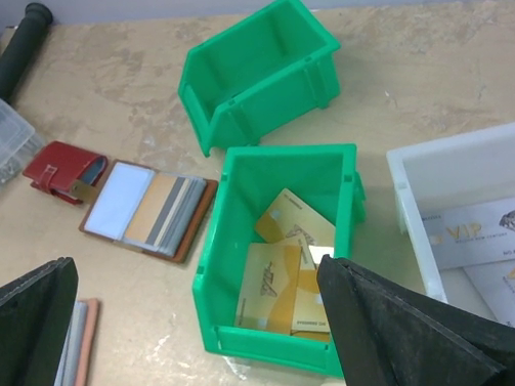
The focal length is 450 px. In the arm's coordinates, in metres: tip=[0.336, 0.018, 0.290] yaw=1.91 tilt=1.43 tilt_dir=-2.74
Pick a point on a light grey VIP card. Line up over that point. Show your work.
Light grey VIP card: pixel (481, 233)
Going straight down, the gripper lands at: (337, 377)
Offset right in the picture ≈ 0.137 m
Offset up in the picture ≈ 0.100 m
Picture right, in the arm's axes = (cos(yaw), sin(yaw)) = (cos(1.91), sin(1.91)) = (-0.333, 0.943)
Picture up, in the arm's axes = (-sin(yaw), cos(yaw)) = (-0.943, -0.333)
Move = offset right × picture right + offset up × picture up = 0.137 × (-0.333, 0.943) + 0.100 × (-0.943, -0.333) = (-0.140, 0.096) m
Goal = tip + move = (0.336, 0.018) + (-0.140, 0.096) = (0.196, 0.114) m
Length of the move = √((-0.140)² + 0.096²) = 0.170 m
Lined up already (within 0.02 m)? 0.170 ≥ 0.02, so no
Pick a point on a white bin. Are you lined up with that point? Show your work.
White bin: pixel (514, 159)
Going straight down, the gripper lands at: (337, 377)
Offset right in the picture ≈ 0.169 m
Offset up in the picture ≈ 0.139 m
Picture right, in the arm's axes = (cos(yaw), sin(yaw)) = (cos(1.91), sin(1.91)) = (-0.333, 0.943)
Picture up, in the arm's axes = (-sin(yaw), cos(yaw)) = (-0.943, -0.333)
Move = offset right × picture right + offset up × picture up = 0.169 × (-0.333, 0.943) + 0.139 × (-0.943, -0.333) = (-0.187, 0.113) m
Goal = tip + move = (0.336, 0.018) + (-0.187, 0.113) = (0.149, 0.131) m
Length of the move = √((-0.187)² + 0.113²) = 0.218 m
Lined up (within 0.02 m)? 0.218 ≥ 0.02, so no
